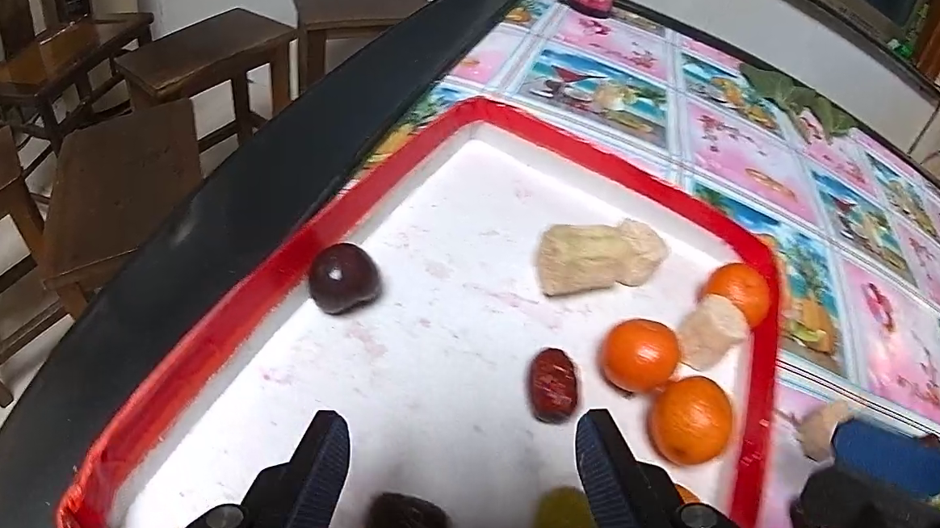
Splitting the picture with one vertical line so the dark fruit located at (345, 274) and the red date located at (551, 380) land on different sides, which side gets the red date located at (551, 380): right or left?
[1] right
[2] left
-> [1] right
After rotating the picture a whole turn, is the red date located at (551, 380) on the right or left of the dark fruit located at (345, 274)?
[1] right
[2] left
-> [1] right
